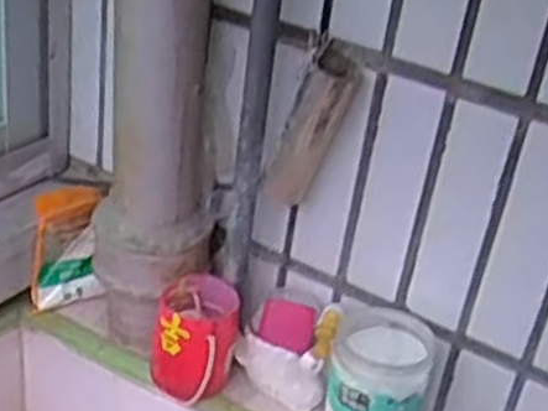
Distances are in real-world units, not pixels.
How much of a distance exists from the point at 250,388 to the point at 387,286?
20.0cm

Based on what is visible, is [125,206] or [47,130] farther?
[47,130]

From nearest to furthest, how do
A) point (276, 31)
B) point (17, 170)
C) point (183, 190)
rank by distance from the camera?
point (276, 31)
point (183, 190)
point (17, 170)

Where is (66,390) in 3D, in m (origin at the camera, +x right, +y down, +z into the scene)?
(-0.271, 0.242, 1.167)

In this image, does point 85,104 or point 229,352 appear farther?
point 85,104

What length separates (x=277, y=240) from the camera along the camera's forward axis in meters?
1.086

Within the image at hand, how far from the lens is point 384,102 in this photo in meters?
0.965

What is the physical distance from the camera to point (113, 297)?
1.115 meters

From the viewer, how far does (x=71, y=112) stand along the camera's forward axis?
1.235m

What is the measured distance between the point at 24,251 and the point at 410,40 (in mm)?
534

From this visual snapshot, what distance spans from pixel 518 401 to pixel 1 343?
63.4 centimetres

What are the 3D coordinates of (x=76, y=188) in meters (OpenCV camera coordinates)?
(-0.256, -0.022, 1.166)

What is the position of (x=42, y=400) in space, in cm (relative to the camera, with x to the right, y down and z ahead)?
(-31.2, 26.3, 120.1)

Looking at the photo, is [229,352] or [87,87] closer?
[229,352]

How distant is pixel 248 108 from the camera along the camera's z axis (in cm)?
98.3

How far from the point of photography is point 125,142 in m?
1.014

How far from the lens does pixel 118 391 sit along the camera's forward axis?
110.6 centimetres

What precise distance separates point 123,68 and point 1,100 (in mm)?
244

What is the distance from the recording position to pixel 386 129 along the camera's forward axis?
3.214ft

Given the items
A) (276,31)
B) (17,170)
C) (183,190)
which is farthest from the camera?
(17,170)

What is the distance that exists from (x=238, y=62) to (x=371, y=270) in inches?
11.05

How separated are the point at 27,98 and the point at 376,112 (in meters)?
0.471

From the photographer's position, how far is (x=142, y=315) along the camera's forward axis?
1.083 meters
